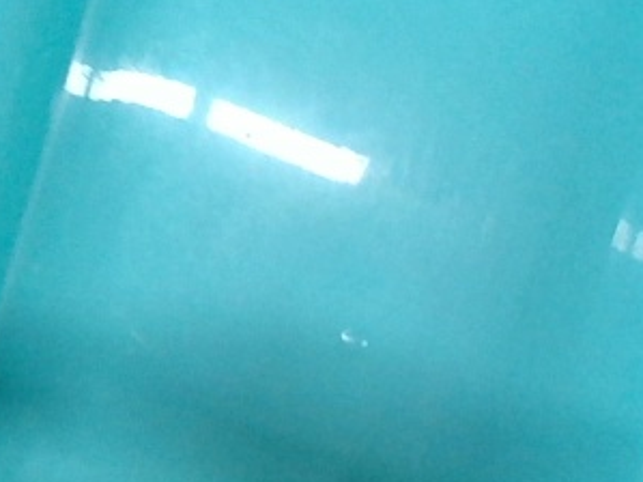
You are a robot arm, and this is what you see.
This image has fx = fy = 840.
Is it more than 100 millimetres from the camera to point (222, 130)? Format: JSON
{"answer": true}
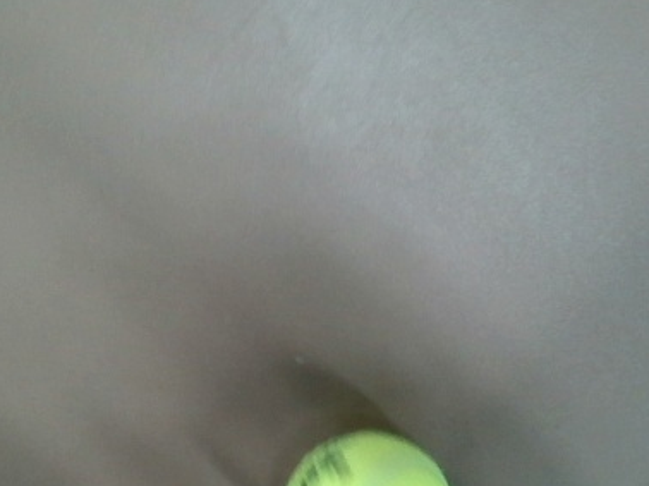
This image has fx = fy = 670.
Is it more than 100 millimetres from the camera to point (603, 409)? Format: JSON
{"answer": true}
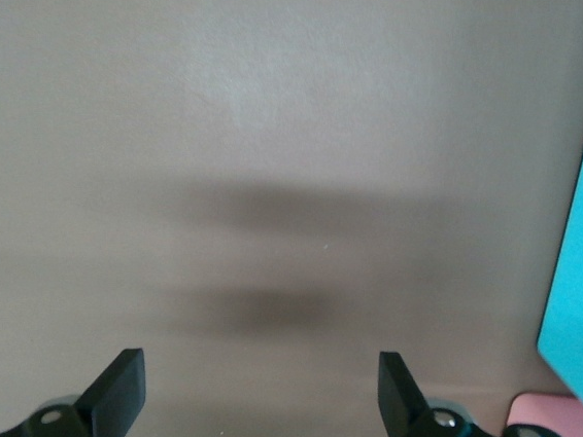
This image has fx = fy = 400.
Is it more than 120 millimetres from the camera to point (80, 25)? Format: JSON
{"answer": true}
